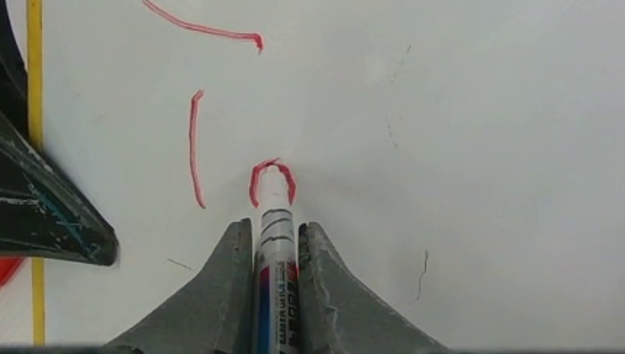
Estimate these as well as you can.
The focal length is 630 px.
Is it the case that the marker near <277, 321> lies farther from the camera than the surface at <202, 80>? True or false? false
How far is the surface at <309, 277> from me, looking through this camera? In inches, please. 4.3in
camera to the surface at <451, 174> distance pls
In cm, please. 18.2cm
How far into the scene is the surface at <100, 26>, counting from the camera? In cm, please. 20.4cm
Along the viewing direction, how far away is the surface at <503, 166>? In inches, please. 6.9in
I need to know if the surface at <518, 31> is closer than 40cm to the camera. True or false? true
